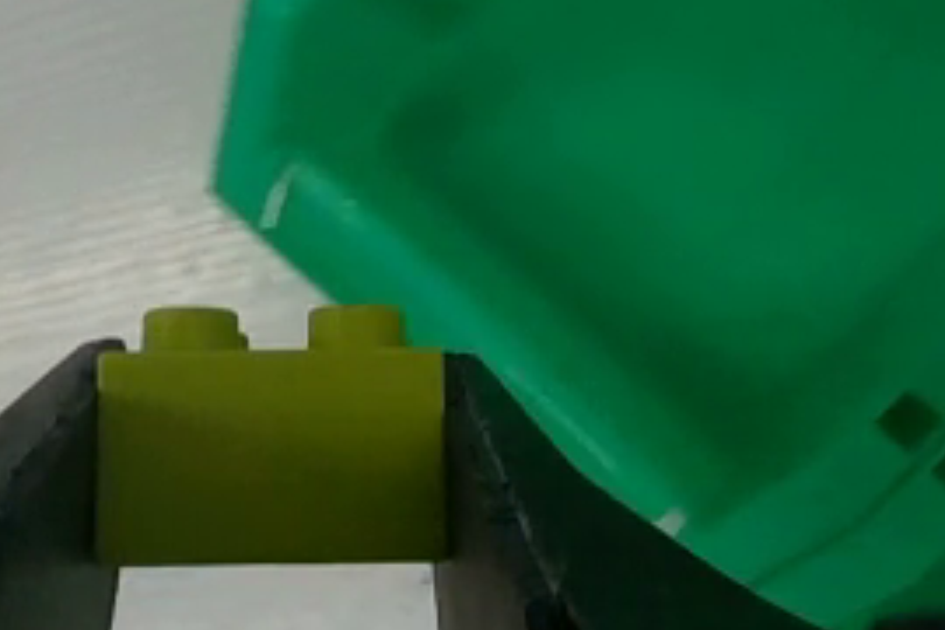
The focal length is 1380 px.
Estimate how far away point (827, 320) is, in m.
0.261
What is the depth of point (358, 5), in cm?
23.0
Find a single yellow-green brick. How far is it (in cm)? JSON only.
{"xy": [271, 442], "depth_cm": 12.4}
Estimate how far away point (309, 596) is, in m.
0.293
